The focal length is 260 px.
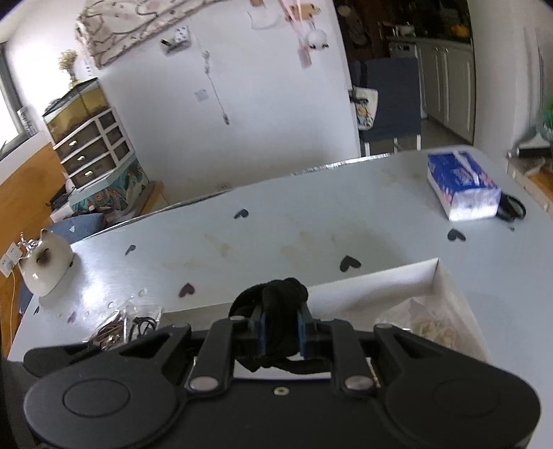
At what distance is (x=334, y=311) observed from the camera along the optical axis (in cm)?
27.1

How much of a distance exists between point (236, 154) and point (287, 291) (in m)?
1.277

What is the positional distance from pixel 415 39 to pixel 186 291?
276.7 cm

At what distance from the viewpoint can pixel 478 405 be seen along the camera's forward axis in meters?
0.035

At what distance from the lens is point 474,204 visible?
29.6cm

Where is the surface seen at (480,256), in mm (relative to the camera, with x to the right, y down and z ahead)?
(263, 36, 266)

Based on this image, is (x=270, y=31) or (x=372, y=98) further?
(x=372, y=98)

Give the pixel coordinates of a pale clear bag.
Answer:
[420,316]

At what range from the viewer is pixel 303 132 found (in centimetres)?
126.0

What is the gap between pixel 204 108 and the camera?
1.167 m

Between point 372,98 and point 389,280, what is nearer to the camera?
point 389,280

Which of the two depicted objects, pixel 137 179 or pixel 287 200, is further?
pixel 137 179

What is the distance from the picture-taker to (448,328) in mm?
187

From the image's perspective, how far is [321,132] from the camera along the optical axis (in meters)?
1.264

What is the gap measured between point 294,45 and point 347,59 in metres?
0.262

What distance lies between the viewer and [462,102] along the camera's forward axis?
1.539 metres

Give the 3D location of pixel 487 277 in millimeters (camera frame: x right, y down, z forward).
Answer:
(257, 60, 241)

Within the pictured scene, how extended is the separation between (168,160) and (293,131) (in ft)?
2.229
